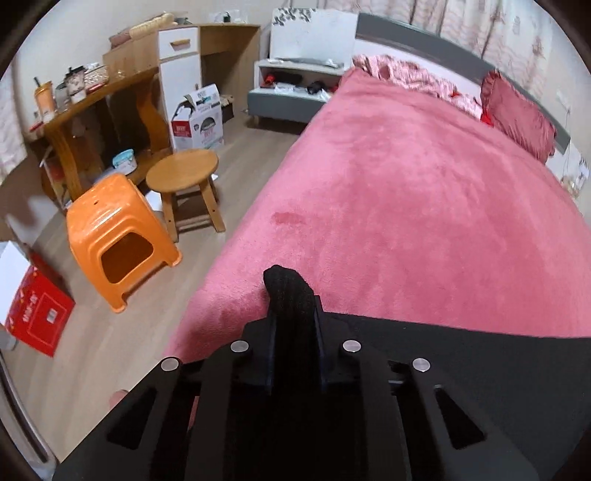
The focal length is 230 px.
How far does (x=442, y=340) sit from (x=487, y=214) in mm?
178

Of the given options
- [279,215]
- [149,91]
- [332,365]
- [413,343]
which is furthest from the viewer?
[149,91]

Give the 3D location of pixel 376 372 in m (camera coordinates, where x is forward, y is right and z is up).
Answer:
(0.063, 0.026, -0.040)

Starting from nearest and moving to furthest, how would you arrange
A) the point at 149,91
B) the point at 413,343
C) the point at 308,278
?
the point at 413,343 < the point at 308,278 < the point at 149,91

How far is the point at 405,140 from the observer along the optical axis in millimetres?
278

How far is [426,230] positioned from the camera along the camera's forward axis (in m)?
0.17

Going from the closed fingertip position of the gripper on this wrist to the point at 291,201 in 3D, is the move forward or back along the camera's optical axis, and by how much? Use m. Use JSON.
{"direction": "forward", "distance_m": 0.053}

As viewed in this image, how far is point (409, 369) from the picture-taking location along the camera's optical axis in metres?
0.07

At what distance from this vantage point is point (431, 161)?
0.807 feet

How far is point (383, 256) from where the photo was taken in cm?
14.9

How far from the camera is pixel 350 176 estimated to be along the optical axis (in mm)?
206

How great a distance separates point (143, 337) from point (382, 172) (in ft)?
2.12

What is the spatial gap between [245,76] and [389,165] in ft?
5.28

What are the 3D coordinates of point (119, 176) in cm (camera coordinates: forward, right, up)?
(48.9, -50.9, 20.6)

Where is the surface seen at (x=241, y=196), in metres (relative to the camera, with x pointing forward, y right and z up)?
(0.847, -0.213, 0.197)

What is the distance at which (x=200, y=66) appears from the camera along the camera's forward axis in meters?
0.78

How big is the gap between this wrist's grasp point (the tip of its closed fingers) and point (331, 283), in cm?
2.6

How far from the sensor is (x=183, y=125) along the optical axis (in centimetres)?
81.5

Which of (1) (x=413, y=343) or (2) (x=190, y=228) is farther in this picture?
(2) (x=190, y=228)

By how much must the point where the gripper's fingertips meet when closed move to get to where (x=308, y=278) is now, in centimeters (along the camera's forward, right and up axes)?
(0.8, 0.7, 1.6)

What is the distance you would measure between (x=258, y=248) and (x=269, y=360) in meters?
0.09

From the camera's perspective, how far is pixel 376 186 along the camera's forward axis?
0.20 meters

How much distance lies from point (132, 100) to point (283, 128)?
2.935 feet

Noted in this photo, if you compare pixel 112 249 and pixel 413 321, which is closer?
pixel 413 321

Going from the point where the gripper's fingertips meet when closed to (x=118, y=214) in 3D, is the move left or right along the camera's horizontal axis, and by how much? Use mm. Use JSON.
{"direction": "left", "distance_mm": 426}

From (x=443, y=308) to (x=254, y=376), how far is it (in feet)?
0.41
